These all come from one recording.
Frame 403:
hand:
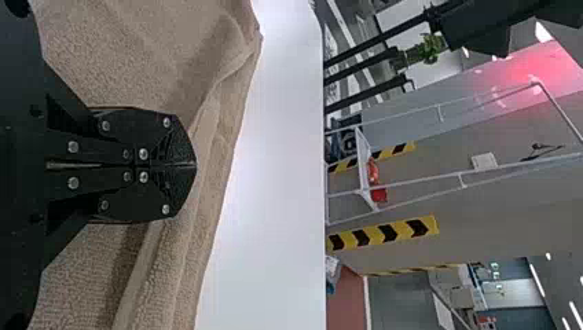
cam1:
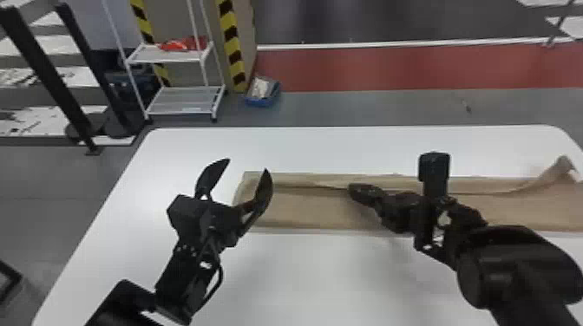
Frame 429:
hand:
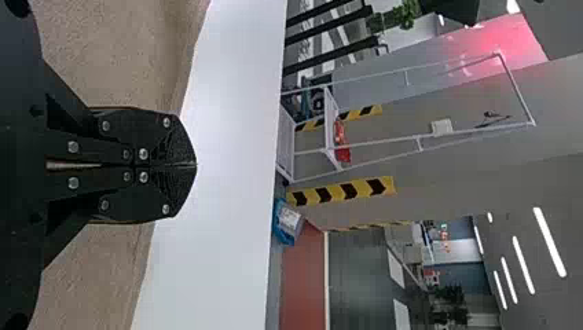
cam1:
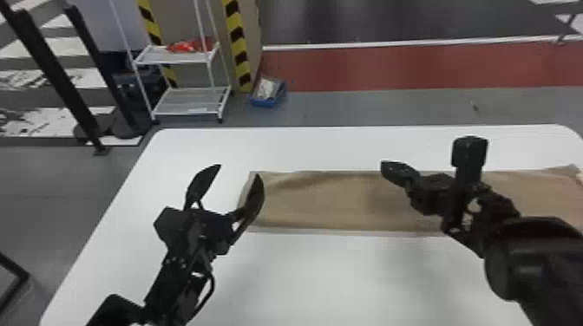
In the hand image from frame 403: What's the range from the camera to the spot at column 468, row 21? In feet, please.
approx. 5.5 feet
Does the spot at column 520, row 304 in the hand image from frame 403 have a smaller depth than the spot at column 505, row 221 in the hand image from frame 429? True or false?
false
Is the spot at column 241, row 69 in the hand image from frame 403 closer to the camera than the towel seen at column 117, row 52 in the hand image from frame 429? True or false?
false
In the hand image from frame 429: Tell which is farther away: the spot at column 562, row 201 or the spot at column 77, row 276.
the spot at column 562, row 201
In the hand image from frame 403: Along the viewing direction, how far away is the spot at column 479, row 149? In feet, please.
approx. 6.3 feet
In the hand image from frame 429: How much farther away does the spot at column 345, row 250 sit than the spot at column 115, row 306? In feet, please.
approx. 10.9 feet
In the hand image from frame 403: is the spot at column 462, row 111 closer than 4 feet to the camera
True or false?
false
